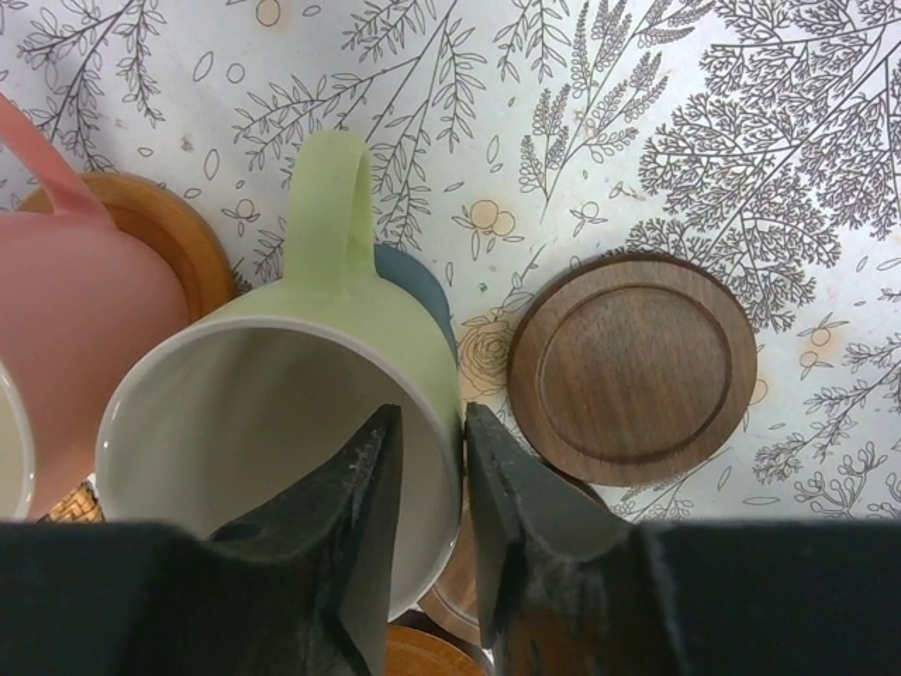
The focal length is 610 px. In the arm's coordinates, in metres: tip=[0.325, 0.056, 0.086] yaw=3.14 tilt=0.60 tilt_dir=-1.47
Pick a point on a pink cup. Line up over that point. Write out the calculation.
Pink cup: pixel (6, 309)
Where the gripper would land: (451, 335)
Error right in the picture: about -0.089 m
Error up in the picture: about 0.031 m
Picture right, in the arm's axes = (cos(yaw), sin(yaw)) = (cos(3.14), sin(3.14)) = (-1.000, 0.002)
Picture up, in the arm's axes = (-sin(yaw), cos(yaw)) = (-0.002, -1.000)
Move = error right * picture right + error up * picture up = -0.089 * (-1.000, 0.002) + 0.031 * (-0.002, -1.000) = (0.089, -0.031) m
Goal = tip + move = (0.325, 0.056) + (0.089, -0.031) = (0.414, 0.025) m
Distance to move = sqrt(0.089^2 + (-0.031)^2) = 0.094 m
Lined up before the move (within 0.02 m)? 0.094 >= 0.02, so no
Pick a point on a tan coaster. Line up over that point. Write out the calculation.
Tan coaster: pixel (151, 211)
Where the gripper would land: (451, 335)
Error right in the picture: about -0.106 m
Error up in the picture: about 0.046 m
Picture right, in the arm's axes = (cos(yaw), sin(yaw)) = (cos(3.14), sin(3.14)) = (-1.000, 0.002)
Picture up, in the arm's axes = (-sin(yaw), cos(yaw)) = (-0.002, -1.000)
Move = error right * picture right + error up * picture up = -0.106 * (-1.000, 0.002) + 0.046 * (-0.002, -1.000) = (0.106, -0.046) m
Goal = tip + move = (0.325, 0.056) + (0.106, -0.046) = (0.431, 0.010) m
Distance to move = sqrt(0.106^2 + (-0.046)^2) = 0.116 m
Lined up before the move (within 0.02 m)? 0.116 >= 0.02, so no
